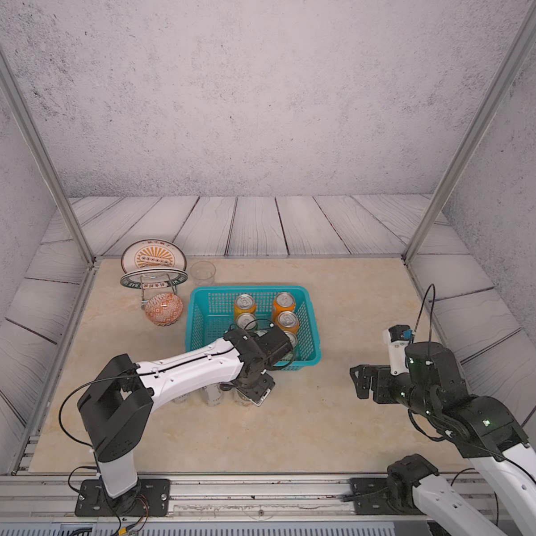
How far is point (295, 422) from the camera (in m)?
0.857
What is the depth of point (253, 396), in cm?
73.5
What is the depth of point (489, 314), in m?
0.891
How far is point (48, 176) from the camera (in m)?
0.990
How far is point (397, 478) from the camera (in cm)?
66.2
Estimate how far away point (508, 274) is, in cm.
83.2
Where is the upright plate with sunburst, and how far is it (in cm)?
(146, 253), 103.1 cm
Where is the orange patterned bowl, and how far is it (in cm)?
(164, 309), 107.7 cm
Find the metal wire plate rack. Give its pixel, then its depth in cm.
(141, 282), 102.7 cm
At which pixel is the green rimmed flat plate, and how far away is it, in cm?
(150, 278), 100.7 cm
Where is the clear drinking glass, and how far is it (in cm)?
(203, 272), 113.5 cm
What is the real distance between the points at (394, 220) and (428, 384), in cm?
77.3
